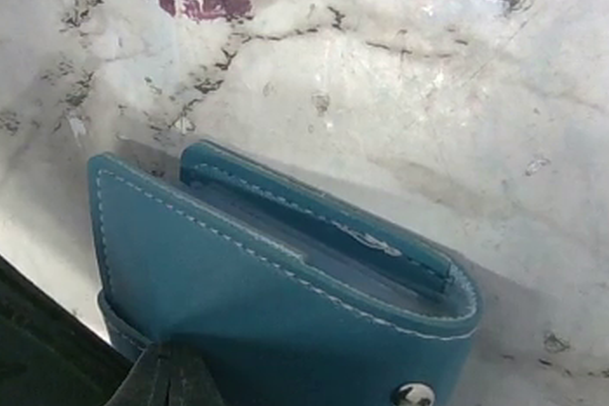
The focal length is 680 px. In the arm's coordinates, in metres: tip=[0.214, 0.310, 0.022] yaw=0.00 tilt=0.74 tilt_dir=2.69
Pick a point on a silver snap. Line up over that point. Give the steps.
Silver snap: pixel (414, 399)
Where the gripper would land: (227, 325)
Error right in the picture ~ 0.053 m
Error up in the picture ~ 0.021 m, after correcting for the viewing angle (in raw pixels, the point is below the landing spot)
Picture right, in the arm's axes = (cos(yaw), sin(yaw)) = (cos(0.00), sin(0.00)) = (1.000, 0.000)
Picture up, in the arm's axes = (-sin(yaw), cos(yaw)) = (0.000, 1.000)
Move = error right * picture right + error up * picture up = 0.053 * (1.000, 0.000) + 0.021 * (0.000, 1.000) = (0.053, 0.021) m
Goal = tip + move = (0.214, 0.310) + (0.053, 0.021) = (0.267, 0.331) m
Length of the move = sqrt(0.053**2 + 0.021**2) = 0.057 m
Lined up already (within 0.02 m)? 0.057 >= 0.02, so no
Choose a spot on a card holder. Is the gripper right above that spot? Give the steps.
Card holder: pixel (329, 319)
Where the gripper would land: (227, 325)
Error right in the picture ~ 0.037 m
Error up in the picture ~ 0.031 m
Picture right, in the arm's axes = (cos(yaw), sin(yaw)) = (cos(0.00), sin(0.00)) = (1.000, 0.000)
Picture up, in the arm's axes = (-sin(yaw), cos(yaw)) = (0.000, 1.000)
Move = error right * picture right + error up * picture up = 0.037 * (1.000, 0.000) + 0.031 * (0.000, 1.000) = (0.037, 0.031) m
Goal = tip + move = (0.214, 0.310) + (0.037, 0.031) = (0.251, 0.341) m
Length of the move = sqrt(0.037**2 + 0.031**2) = 0.048 m
Lined up (within 0.02 m)? 0.048 >= 0.02, so no
